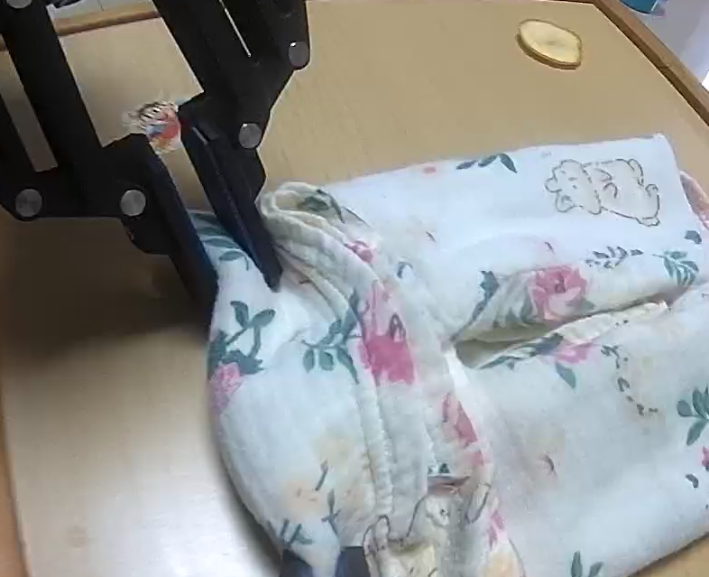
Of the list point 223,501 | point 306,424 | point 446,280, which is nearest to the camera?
point 306,424

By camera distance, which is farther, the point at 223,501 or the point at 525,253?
the point at 525,253

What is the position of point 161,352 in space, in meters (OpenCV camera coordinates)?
(-0.059, 0.019, 0.200)

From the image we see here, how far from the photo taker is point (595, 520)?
17.2 centimetres

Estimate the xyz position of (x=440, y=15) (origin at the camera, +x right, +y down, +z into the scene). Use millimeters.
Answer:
(48, -153, 351)

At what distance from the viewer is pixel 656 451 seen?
0.18 m

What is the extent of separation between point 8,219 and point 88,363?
7.2 cm

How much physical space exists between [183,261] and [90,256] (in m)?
0.05

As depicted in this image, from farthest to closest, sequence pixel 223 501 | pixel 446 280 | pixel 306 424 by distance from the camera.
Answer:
pixel 446 280
pixel 223 501
pixel 306 424

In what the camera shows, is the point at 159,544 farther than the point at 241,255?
No

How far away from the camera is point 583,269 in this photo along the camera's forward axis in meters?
0.21

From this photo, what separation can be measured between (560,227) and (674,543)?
4.42 inches

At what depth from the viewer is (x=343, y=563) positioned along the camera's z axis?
129mm

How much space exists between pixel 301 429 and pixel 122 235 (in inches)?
4.46

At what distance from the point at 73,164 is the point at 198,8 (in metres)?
0.05

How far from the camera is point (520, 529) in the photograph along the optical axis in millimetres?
160

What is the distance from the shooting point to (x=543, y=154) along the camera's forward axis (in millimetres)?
250

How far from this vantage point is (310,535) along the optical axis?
0.14 meters

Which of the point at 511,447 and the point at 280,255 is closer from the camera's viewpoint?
the point at 511,447

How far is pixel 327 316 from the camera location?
18.2cm

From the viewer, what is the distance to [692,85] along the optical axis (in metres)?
0.35

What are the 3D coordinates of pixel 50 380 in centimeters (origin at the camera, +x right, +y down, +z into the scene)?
(-9.3, 2.6, 18.8)
